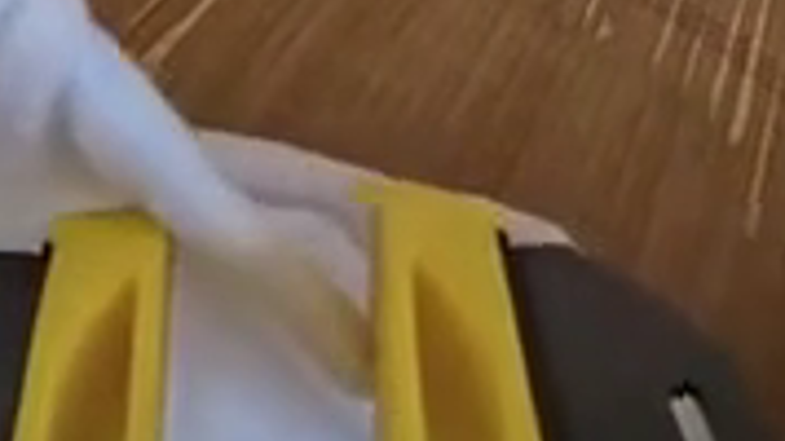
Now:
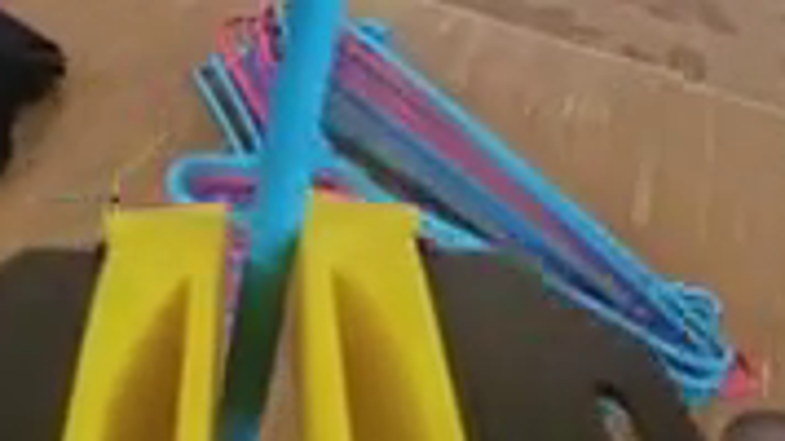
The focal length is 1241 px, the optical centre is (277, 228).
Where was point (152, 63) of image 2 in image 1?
out of view
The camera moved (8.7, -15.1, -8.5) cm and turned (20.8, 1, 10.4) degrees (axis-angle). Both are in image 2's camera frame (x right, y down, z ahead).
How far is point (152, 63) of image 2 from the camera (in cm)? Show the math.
Match in image 1: out of view, so can't triangulate
Estimated depth ~ 116.5 cm
